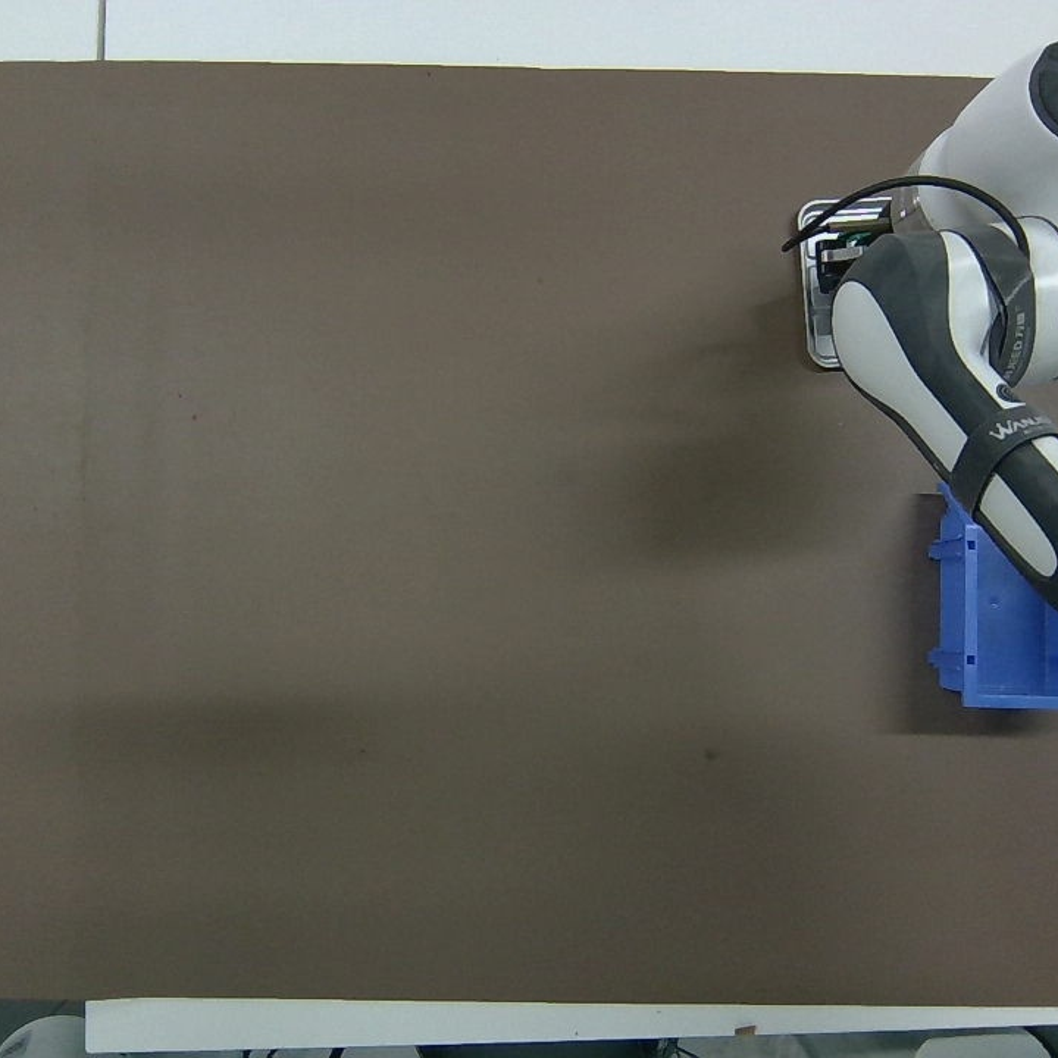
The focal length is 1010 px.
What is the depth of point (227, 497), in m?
0.852
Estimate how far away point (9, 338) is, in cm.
85.9
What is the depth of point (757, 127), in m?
0.882
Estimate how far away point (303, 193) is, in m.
0.878
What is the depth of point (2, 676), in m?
0.837
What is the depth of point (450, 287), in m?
0.878
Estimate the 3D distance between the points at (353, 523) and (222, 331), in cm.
20.5
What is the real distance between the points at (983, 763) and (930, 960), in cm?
16.6
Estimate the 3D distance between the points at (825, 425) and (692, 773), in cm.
31.5
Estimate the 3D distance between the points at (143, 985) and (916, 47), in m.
1.033
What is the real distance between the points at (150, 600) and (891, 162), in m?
0.742
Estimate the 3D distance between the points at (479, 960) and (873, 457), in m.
0.531
